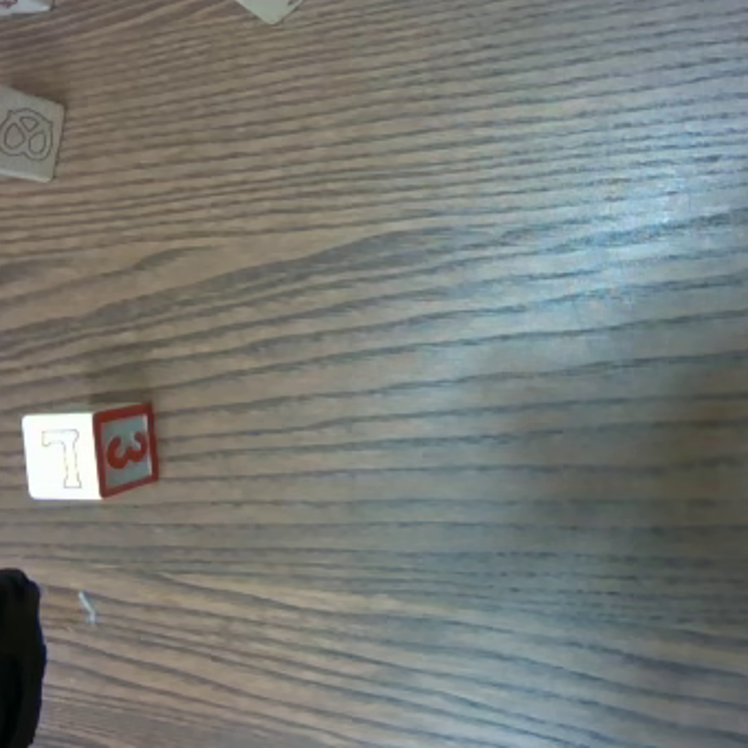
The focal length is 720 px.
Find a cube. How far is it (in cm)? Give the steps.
Pixel: (93, 449)
Edges: (87, 411), (95, 499)
Apparent span = √((95 − 87)² + (499 − 411)²) = 88 px
Physical span ≈ 2.9 cm
Distance = focal length × physical span / apparent span = 720 × 2.9 / 88 = 23.7 cm
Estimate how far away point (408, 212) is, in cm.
22.6
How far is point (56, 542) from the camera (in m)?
0.282
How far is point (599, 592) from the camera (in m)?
0.214
